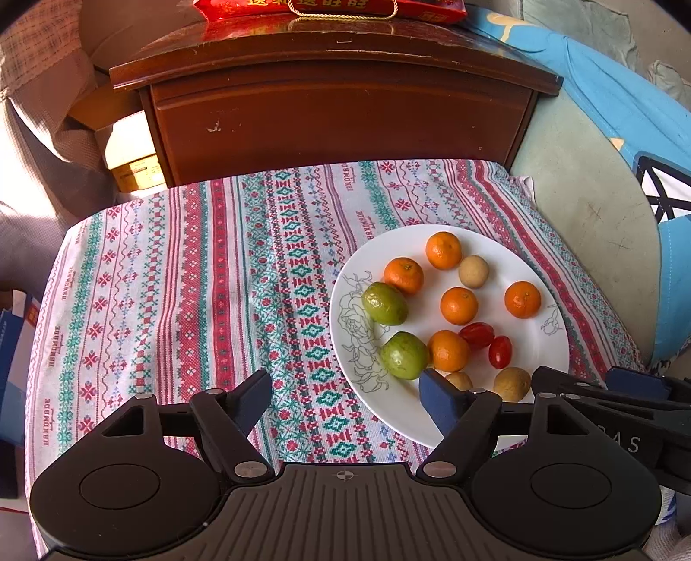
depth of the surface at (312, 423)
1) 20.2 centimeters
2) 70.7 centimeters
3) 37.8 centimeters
1
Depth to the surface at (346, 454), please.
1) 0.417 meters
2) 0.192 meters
2
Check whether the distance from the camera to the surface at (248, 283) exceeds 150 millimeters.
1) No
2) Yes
2
